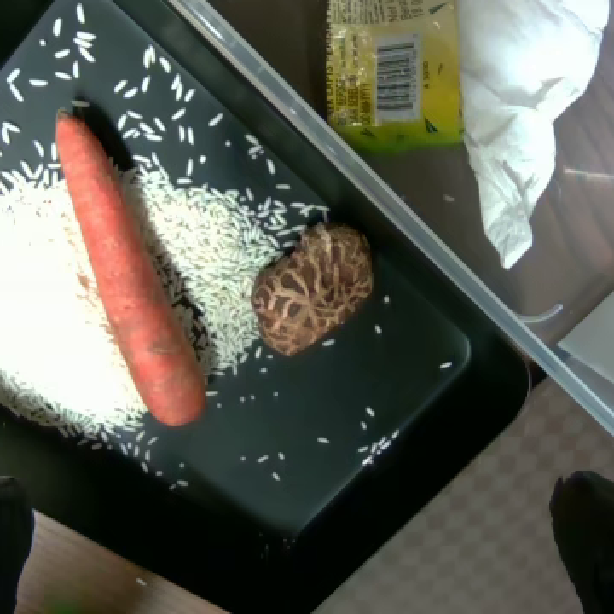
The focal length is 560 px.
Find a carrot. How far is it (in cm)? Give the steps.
Location: (156, 348)
Edges: (56, 122), (188, 422)
Size in pixels = sqrt((188 - 56)^2 + (422 - 122)^2) = 328 px
Actual size ≈ 13.2 cm
Depth = focal length * actual size / size in pixels = 560 * 13.2 / 328 = 22.5 cm
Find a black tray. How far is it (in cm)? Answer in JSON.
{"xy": [258, 539], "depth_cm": 30.9}
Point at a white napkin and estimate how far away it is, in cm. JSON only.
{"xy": [531, 40], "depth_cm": 21.7}
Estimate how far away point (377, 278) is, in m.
0.27
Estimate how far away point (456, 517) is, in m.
0.33
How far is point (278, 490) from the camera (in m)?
0.30
